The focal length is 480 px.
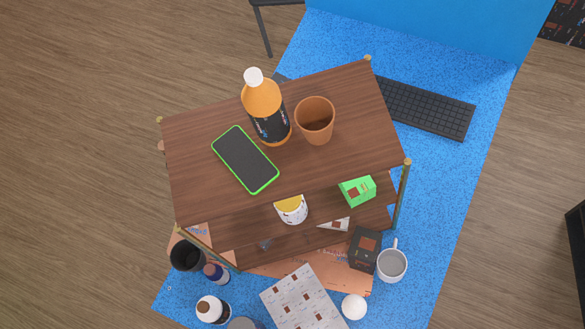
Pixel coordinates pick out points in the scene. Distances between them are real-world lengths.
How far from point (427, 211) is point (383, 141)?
1.698 feet

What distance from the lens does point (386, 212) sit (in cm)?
137.1

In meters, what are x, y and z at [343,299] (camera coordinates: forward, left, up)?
(1.269, -0.135, -0.356)

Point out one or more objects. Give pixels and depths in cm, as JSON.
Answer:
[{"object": "cup", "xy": [187, 257], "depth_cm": 141.1}, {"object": "bottle", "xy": [213, 310], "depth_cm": 122.2}, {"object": "phone", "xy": [245, 160], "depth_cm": 94.9}]

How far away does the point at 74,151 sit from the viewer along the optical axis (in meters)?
2.654

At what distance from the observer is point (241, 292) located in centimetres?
135.8

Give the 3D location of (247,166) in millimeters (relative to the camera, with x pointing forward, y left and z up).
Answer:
(943, 87, -3)

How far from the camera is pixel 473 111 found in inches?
57.13

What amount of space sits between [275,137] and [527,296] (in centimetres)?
166.2

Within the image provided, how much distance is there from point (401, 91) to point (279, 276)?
67.7cm

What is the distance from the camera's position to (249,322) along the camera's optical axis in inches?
46.29

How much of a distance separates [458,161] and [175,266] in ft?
2.824

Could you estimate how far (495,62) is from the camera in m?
1.518

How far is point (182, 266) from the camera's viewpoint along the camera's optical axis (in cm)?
137.1

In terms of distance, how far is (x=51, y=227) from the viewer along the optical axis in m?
2.501

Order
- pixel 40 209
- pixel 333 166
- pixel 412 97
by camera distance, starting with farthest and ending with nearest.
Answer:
pixel 40 209 > pixel 412 97 > pixel 333 166

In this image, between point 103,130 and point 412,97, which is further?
point 103,130

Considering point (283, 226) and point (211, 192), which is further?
point (283, 226)
